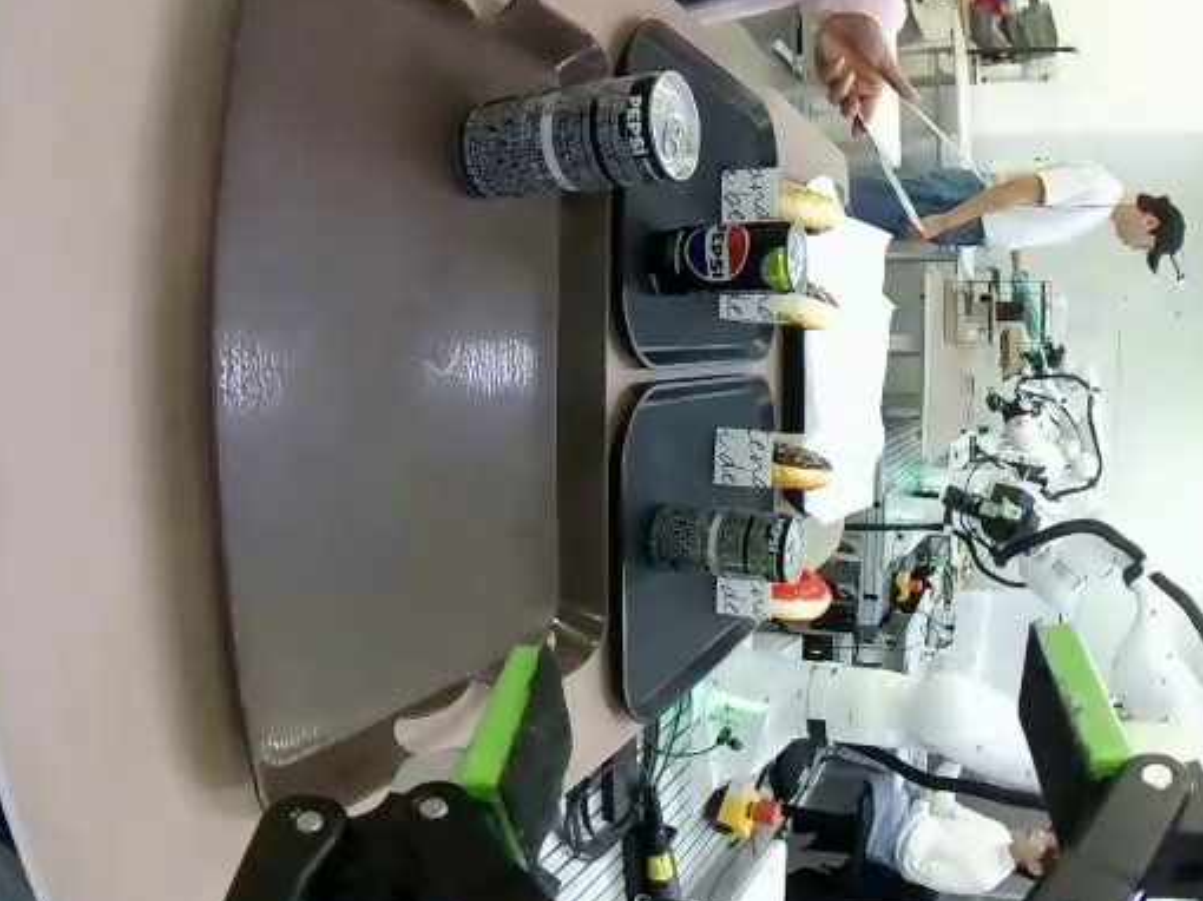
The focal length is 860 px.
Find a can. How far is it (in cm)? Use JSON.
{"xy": [607, 133], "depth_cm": 36.7}
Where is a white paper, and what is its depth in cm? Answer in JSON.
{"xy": [744, 451], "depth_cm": 75.9}
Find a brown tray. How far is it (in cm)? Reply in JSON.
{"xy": [413, 487], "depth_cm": 39.6}
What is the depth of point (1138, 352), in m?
4.072
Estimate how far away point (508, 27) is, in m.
0.443
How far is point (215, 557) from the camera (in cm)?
28.1
